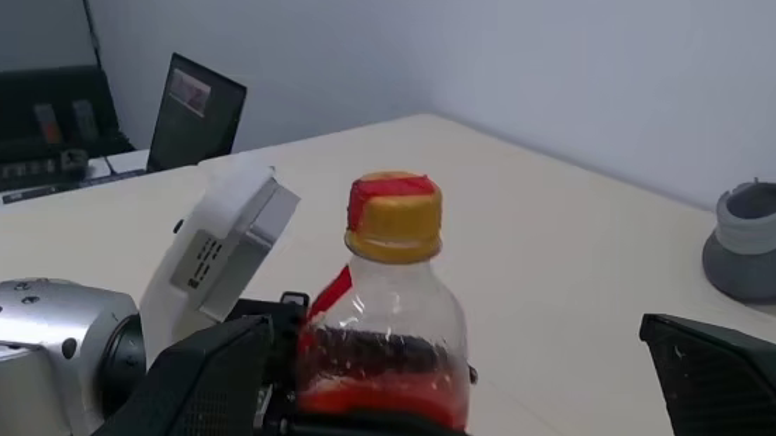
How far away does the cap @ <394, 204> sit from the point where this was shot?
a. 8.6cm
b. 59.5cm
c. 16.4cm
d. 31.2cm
c
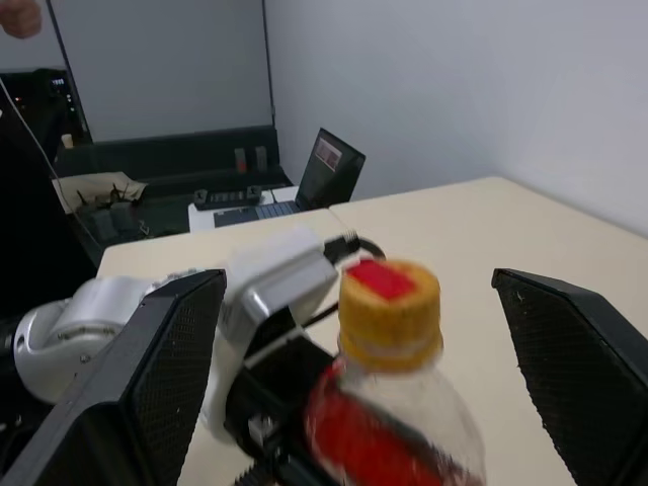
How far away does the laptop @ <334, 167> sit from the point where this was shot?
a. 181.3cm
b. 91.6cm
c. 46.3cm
b
